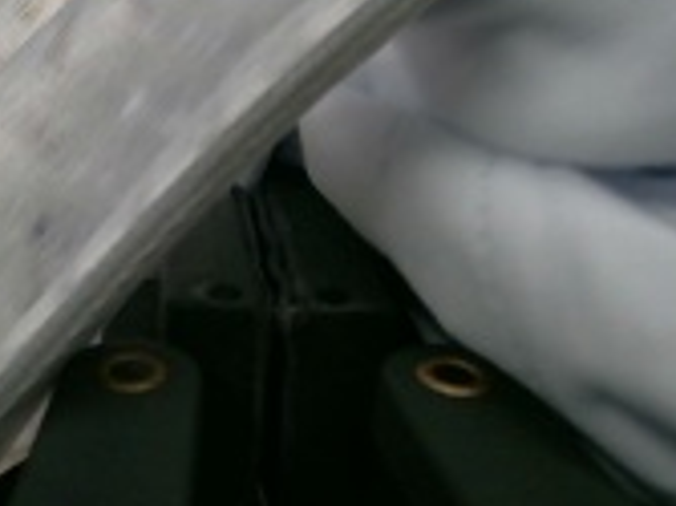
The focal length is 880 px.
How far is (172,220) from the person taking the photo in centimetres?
6.7

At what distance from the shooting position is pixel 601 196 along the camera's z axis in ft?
0.225

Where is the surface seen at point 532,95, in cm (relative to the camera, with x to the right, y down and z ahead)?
(1.4, -1.2, 6.9)

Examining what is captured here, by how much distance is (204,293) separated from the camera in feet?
0.249

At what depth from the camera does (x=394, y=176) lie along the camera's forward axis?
8.0cm

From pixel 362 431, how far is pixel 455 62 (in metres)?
0.032

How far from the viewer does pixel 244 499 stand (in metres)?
0.079

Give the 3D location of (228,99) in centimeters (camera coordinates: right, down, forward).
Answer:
(-0.8, -1.2, 6.5)

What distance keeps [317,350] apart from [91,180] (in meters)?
0.024

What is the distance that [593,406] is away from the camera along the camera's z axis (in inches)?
2.71

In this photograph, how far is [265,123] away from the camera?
0.065m

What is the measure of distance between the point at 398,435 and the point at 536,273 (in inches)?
0.62

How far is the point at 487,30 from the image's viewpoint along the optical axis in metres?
0.069

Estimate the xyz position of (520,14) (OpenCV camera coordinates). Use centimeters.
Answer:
(1.3, -1.8, 6.7)

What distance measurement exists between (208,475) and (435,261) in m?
0.027

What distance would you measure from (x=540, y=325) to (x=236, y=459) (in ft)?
0.091

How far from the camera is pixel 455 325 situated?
77 millimetres
